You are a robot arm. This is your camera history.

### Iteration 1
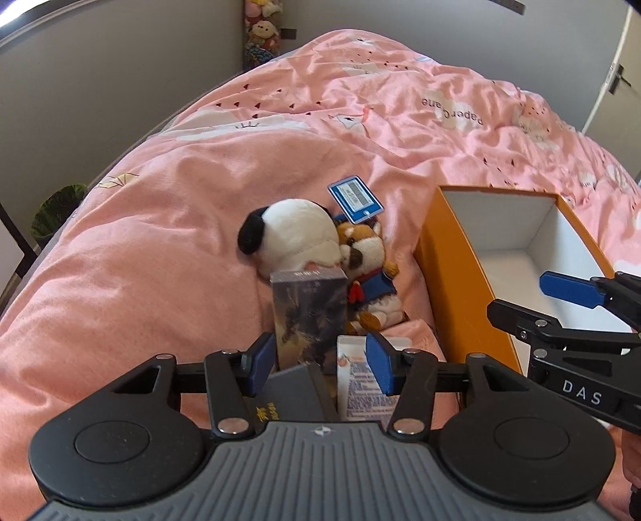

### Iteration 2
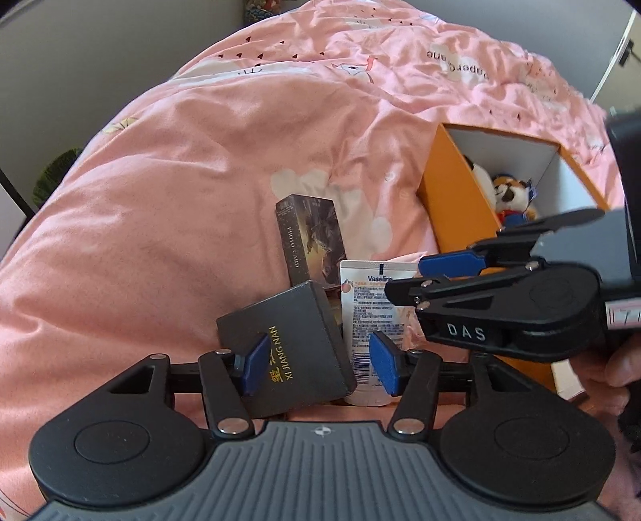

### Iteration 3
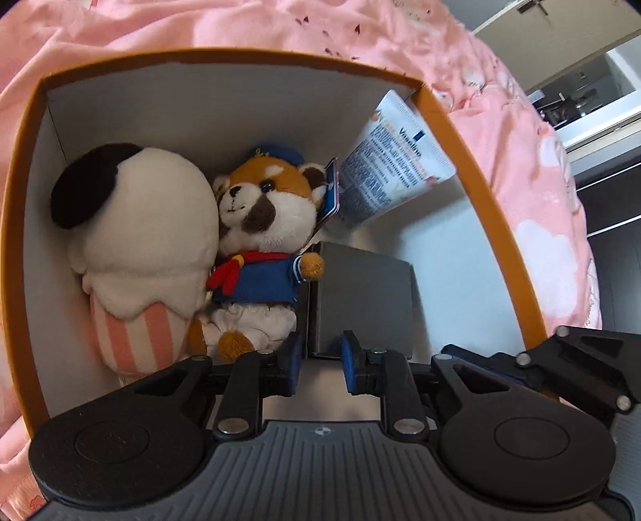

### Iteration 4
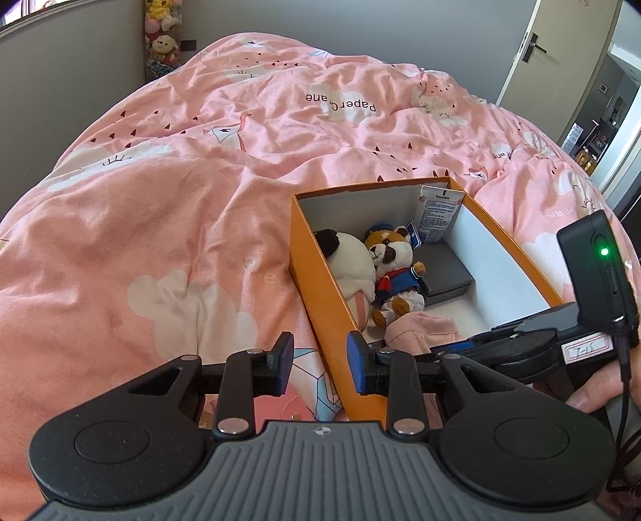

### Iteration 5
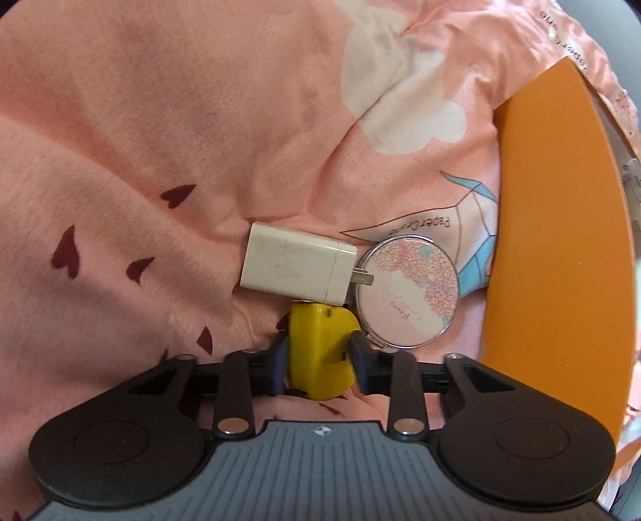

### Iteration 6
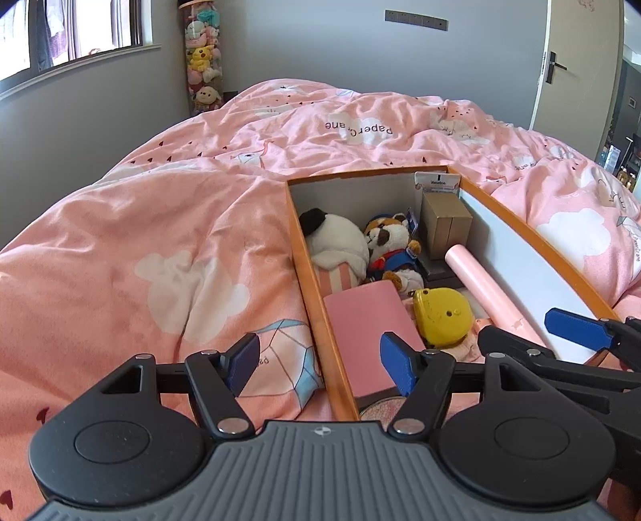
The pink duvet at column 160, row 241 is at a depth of 33.5 cm.
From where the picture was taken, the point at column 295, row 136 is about 64.2 cm away.
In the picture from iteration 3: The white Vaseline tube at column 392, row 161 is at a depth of 16.7 cm.
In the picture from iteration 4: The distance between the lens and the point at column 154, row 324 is 24.9 cm.
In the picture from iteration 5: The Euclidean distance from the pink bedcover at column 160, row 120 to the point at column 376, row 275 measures 14.5 cm.
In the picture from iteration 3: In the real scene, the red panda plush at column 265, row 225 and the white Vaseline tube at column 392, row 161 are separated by 8.4 cm, point to point.
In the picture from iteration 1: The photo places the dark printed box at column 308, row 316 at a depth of 23.1 cm.
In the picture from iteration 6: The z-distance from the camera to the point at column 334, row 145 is 62.2 cm.
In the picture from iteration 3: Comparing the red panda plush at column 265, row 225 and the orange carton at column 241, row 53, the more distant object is the red panda plush.
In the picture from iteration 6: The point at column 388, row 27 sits 149.5 cm from the camera.
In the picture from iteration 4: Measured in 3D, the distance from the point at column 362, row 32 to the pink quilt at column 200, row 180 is 188.9 cm.
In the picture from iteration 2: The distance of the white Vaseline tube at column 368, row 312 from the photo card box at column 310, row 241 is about 8.2 cm.
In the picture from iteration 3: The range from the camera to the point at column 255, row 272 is 15.3 cm.
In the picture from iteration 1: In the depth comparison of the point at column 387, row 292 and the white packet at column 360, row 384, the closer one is the white packet at column 360, row 384.
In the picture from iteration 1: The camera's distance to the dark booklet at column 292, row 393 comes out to 18.0 cm.
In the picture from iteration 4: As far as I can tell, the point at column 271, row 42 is 93.0 cm from the camera.
